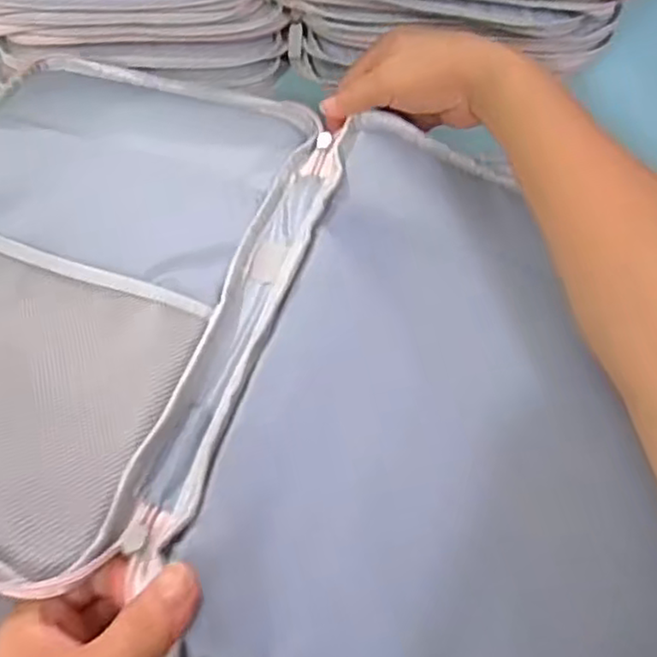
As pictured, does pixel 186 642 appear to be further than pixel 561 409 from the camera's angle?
No

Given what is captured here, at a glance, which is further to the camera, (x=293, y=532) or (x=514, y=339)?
(x=514, y=339)

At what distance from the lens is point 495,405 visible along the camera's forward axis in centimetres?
35.3

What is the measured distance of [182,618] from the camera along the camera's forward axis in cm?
27.0

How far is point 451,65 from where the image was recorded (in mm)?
357

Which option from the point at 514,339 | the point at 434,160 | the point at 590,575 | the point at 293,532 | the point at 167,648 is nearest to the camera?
the point at 167,648

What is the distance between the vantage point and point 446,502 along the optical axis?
1.086 feet

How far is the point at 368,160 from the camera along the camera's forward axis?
40.1cm

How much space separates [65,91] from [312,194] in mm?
196

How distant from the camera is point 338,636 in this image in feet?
0.983

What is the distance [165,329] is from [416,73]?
19.5cm

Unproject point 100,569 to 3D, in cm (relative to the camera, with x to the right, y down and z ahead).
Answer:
(-9.4, 9.7, 28.6)

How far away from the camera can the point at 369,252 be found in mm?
380

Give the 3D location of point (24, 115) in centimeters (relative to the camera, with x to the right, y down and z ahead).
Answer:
(-20.5, -14.2, 41.5)

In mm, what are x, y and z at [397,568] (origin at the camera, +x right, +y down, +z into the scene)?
(26, 97, 314)

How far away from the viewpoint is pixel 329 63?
1.620 ft

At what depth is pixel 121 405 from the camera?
1.045ft

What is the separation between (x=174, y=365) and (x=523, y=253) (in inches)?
8.00

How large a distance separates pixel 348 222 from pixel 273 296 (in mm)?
66

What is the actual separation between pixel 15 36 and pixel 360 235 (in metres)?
0.313

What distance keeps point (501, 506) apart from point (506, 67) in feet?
0.691

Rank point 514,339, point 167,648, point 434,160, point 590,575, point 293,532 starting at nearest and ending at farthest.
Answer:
point 167,648 → point 293,532 → point 590,575 → point 514,339 → point 434,160
